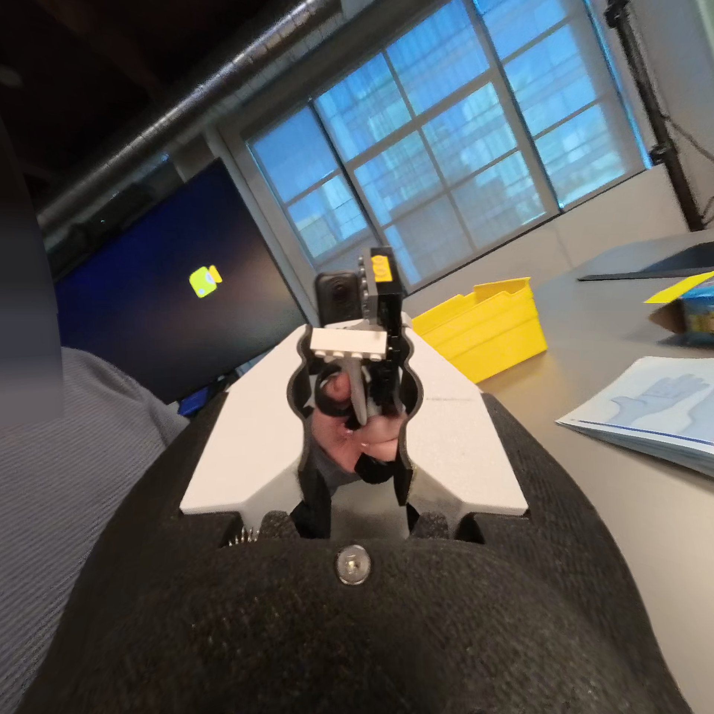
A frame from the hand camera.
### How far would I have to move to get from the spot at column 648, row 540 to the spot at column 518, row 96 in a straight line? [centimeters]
approx. 362.9 centimeters

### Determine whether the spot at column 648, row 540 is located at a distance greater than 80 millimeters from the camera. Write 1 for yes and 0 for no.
1

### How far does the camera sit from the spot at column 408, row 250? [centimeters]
approx. 296.4 centimeters

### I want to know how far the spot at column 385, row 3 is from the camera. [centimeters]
approx. 245.8 centimeters

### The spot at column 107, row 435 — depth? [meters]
approx. 0.266 meters

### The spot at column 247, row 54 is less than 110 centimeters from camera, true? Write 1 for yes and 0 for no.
0

